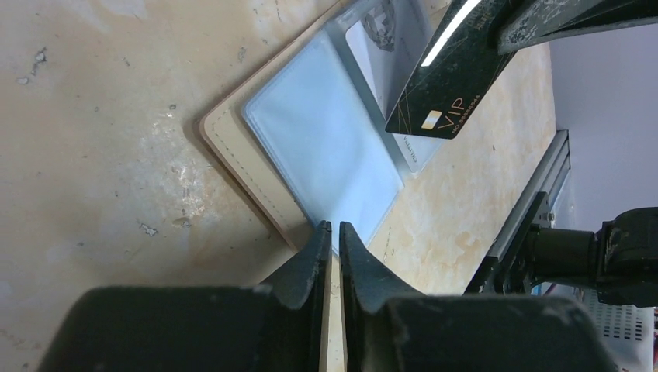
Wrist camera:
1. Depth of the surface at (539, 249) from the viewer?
Roughly 36.7 cm from the viewpoint.
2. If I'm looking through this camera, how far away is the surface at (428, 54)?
Maybe 15.4 cm.
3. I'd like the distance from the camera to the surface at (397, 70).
Roughly 17.0 cm from the viewpoint.
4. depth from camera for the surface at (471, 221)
About 29.0 cm.
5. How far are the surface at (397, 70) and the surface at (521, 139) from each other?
I'd say 29.8 cm.
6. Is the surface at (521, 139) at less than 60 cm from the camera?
yes
